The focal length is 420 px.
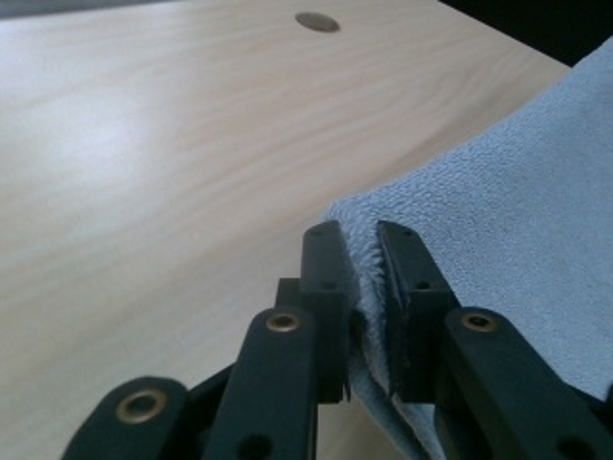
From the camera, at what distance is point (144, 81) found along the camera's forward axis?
30.1 centimetres

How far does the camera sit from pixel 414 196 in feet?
0.556

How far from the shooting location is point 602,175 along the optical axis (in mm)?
236

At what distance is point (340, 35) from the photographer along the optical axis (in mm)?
428

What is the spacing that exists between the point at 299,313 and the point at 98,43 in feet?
1.107

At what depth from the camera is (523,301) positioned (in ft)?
0.612

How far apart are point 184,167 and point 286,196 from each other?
0.207 ft

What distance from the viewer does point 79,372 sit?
0.161m

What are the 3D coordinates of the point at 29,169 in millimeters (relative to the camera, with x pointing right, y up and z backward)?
(-148, 32, -224)

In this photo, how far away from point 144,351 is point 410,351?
12.8 centimetres

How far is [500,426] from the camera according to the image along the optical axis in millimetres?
51

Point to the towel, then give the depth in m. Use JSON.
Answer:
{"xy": [583, 221], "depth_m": 0.220}

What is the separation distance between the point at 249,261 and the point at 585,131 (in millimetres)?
208

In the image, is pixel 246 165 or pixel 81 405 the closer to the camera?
pixel 81 405

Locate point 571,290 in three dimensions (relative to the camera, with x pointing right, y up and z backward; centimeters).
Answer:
(13.3, -3.0, -20.3)

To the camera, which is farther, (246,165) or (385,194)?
(246,165)

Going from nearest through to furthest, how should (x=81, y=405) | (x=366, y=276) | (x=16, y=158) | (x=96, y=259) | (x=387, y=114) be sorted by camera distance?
(x=366, y=276) < (x=81, y=405) < (x=96, y=259) < (x=16, y=158) < (x=387, y=114)

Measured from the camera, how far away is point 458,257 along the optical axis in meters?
0.175
